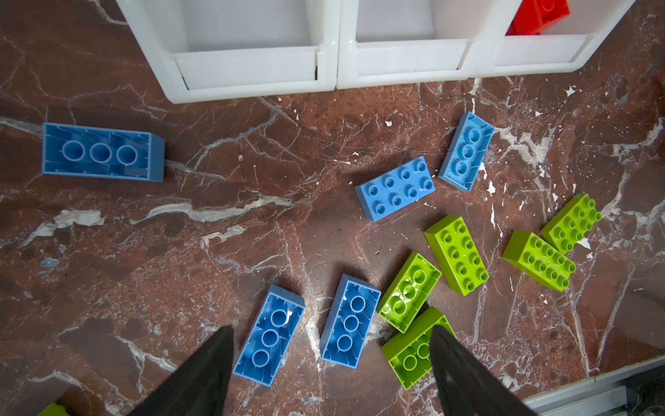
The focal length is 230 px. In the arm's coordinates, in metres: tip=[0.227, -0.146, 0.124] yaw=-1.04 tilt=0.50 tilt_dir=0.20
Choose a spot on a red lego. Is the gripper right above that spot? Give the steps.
Red lego: pixel (541, 20)
Spot straight below the gripper: (305, 269)
Gap right in the image ≈ 0.188 m
Gap up in the image ≈ 0.194 m
Image right, in the arm's axes = (cos(yaw), sin(yaw)) = (cos(-1.04), sin(-1.04)) = (0.506, -0.862)
Image up, in the arm's axes = (-sin(yaw), cos(yaw)) = (0.862, 0.506)
Move = gap right × image right + gap up × image up = 0.188 × (0.506, -0.862) + 0.194 × (0.862, 0.506) = (0.262, -0.064) m
Goal = tip + move = (0.227, -0.146) + (0.262, -0.064) = (0.489, -0.210) m
Length of the move = √(0.262² + (-0.064)²) = 0.270 m
Lined up (within 0.02 m)? 0.270 ≥ 0.02, so no
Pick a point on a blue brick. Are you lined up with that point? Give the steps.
Blue brick: pixel (88, 152)
Spot straight below the gripper: (305, 269)
Gap right in the image ≈ -0.153 m
Gap up in the image ≈ 0.087 m
Image right, in the arm's axes = (cos(yaw), sin(yaw)) = (cos(-1.04), sin(-1.04)) = (0.506, -0.862)
Image up, in the arm's axes = (-sin(yaw), cos(yaw)) = (0.862, 0.506)
Move = gap right × image right + gap up × image up = -0.153 × (0.506, -0.862) + 0.087 × (0.862, 0.506) = (-0.002, 0.176) m
Goal = tip + move = (0.227, -0.146) + (-0.002, 0.176) = (0.225, 0.030) m
Length of the move = √((-0.002)² + 0.176²) = 0.176 m
Lined up (within 0.02 m)? 0.176 ≥ 0.02, so no
